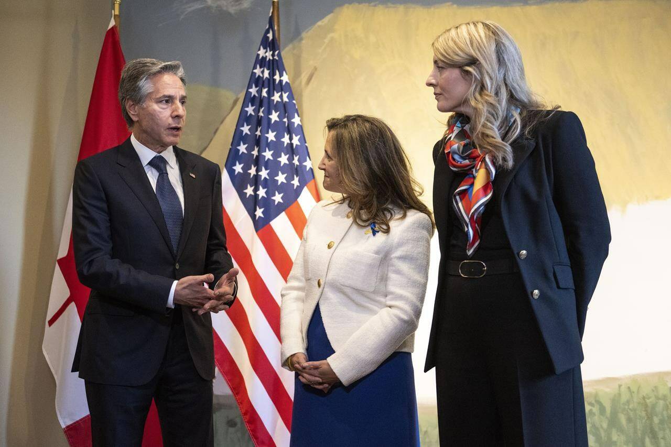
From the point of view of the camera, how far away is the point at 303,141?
3.46m

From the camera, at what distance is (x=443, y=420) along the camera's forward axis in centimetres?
182

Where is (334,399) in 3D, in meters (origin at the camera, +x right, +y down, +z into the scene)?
(0.00, 0.55, 2.08)

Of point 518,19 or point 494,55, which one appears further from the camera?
point 518,19

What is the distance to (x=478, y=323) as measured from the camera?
5.63 feet

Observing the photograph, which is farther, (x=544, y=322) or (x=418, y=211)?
(x=418, y=211)

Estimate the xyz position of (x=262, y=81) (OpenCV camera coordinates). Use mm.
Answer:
(-390, -757, 3531)

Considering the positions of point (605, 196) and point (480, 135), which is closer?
point (480, 135)

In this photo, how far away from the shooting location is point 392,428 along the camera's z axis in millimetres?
2064

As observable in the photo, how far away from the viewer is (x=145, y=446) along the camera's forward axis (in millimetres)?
3328

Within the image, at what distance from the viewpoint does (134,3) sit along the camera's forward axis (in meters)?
3.86

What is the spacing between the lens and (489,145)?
1711mm

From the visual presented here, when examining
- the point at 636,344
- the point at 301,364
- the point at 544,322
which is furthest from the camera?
the point at 636,344

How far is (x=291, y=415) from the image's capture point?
3287 millimetres

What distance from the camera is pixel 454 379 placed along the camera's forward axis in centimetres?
177

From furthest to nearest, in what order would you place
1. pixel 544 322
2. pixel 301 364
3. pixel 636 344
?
pixel 636 344 → pixel 301 364 → pixel 544 322

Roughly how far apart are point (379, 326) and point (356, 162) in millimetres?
566

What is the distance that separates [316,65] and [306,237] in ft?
5.71

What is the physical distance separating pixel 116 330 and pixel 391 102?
220 cm

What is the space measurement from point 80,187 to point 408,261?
3.69 feet

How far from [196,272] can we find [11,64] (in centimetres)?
169

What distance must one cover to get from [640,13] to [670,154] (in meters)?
0.81

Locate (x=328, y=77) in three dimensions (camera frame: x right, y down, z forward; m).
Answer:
(-0.04, -0.84, 3.82)
